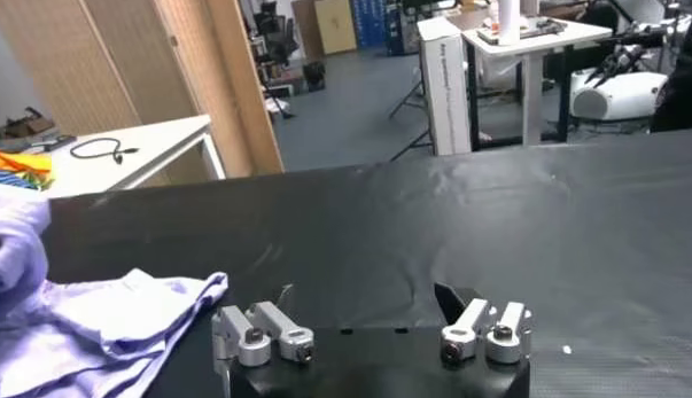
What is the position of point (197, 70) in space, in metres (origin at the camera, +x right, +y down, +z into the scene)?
(-0.821, -0.712, 2.093)

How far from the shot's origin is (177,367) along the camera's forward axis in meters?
0.352

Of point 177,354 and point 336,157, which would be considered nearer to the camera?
point 177,354

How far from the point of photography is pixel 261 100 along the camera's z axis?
2.194 m

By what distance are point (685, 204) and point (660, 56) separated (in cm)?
285.6

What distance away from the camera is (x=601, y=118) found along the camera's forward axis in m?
2.346

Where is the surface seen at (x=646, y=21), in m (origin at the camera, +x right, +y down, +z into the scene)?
(1.746, -1.032, 2.173)

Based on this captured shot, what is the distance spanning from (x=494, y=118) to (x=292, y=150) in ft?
5.486

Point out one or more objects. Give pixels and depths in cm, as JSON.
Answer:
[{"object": "shirt", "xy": [82, 330], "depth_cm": 36.3}]

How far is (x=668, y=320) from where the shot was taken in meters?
0.288

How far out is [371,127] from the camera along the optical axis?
338.4cm

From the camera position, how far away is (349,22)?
665.7 centimetres

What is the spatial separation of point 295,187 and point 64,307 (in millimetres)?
350

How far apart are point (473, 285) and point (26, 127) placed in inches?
153.09

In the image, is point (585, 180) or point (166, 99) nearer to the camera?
point (585, 180)

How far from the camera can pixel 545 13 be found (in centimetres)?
223.2

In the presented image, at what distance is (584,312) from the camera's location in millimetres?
310

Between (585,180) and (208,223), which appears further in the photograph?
(208,223)
